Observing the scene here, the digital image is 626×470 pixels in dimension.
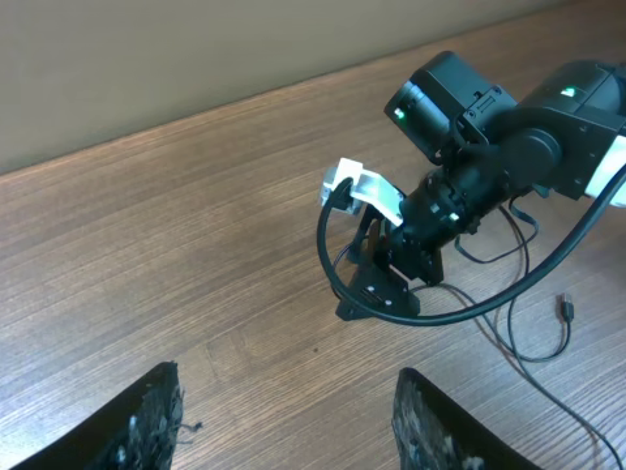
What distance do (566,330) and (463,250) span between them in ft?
0.482

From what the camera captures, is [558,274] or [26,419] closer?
[26,419]

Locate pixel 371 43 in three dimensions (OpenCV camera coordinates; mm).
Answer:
(85, -280, 624)

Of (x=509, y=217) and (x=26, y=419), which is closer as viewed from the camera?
(x=26, y=419)

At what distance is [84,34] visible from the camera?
1.303 feet

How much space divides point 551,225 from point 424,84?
0.340m

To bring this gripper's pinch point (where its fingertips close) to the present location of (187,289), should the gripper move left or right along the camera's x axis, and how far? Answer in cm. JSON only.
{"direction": "left", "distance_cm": 13.2}

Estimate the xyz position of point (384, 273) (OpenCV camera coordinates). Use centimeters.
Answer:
(6.0, 3.3, 36.5)

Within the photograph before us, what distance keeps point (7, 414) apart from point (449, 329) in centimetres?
45.5

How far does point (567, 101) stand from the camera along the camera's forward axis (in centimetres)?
27.2

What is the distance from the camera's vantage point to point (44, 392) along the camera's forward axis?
39.0 cm

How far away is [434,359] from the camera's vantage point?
0.464 meters

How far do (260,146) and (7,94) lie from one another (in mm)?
278

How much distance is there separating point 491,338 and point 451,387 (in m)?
0.076

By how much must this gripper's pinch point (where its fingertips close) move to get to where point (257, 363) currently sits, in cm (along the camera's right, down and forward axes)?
(-5.2, 9.8, 33.8)

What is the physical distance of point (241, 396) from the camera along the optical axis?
417 mm

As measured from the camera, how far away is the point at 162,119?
54.5 centimetres

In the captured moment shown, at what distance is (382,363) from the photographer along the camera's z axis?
453mm

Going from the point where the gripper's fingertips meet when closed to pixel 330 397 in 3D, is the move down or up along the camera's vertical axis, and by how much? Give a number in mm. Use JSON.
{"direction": "down", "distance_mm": 131}

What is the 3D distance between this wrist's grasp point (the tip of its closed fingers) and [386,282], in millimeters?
277

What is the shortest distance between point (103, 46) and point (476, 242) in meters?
0.477

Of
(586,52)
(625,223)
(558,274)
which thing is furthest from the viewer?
(586,52)

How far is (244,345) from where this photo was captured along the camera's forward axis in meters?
0.439

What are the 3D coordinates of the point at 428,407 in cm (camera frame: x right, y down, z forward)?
(2.0, 3.0, 7.4)

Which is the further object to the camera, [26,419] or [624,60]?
[624,60]

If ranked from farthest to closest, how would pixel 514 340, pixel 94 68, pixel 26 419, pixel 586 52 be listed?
pixel 586 52
pixel 514 340
pixel 94 68
pixel 26 419

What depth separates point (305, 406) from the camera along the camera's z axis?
0.423 meters
